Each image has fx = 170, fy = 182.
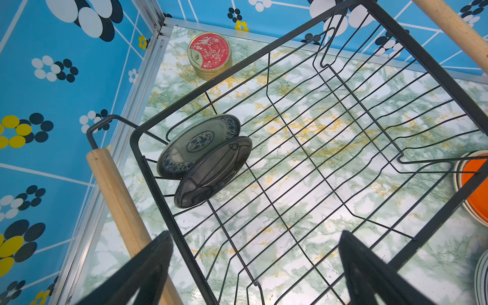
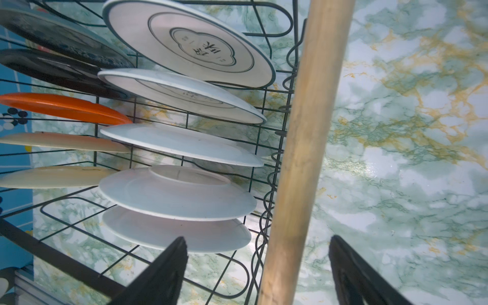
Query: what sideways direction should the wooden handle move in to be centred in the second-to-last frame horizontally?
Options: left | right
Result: right
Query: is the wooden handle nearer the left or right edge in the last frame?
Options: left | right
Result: right
